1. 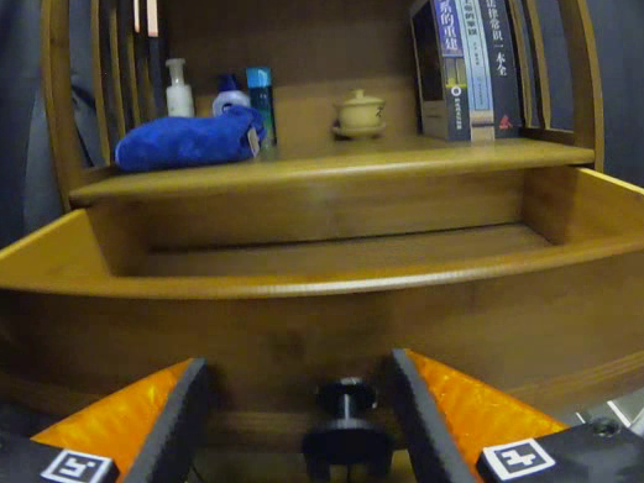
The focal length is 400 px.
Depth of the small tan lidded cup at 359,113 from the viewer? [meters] 0.603 m
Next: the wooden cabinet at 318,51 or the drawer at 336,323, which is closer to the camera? the drawer
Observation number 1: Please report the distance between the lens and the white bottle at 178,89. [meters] 0.625 m
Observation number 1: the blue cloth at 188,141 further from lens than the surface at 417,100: no
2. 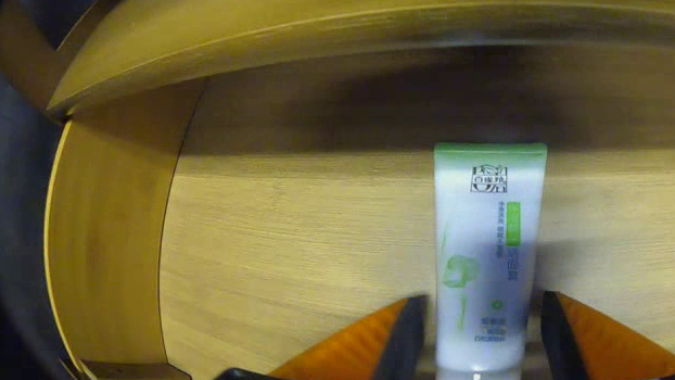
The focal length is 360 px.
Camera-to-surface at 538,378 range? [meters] 0.131 m
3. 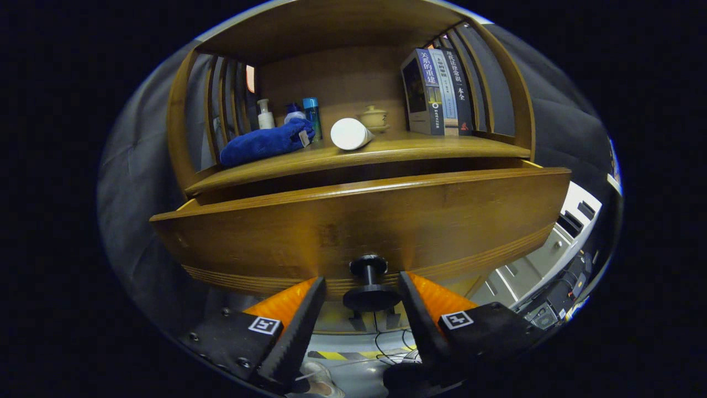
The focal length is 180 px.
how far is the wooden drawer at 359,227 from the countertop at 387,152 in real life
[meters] 0.110 m
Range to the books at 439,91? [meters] 0.272 m
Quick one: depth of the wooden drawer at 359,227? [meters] 0.122 m
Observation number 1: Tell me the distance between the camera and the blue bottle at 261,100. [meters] 0.632 m
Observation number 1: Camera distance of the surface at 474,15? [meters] 0.441 m
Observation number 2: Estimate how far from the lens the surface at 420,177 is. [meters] 0.185 m
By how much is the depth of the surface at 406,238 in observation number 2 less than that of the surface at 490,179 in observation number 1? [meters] 0.307 m
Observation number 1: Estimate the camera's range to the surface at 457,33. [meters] 0.451 m
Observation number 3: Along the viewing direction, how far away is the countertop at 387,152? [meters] 0.187 m
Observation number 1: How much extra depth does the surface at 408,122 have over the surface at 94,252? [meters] 0.319 m
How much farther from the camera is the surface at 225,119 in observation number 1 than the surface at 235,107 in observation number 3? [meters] 0.213 m
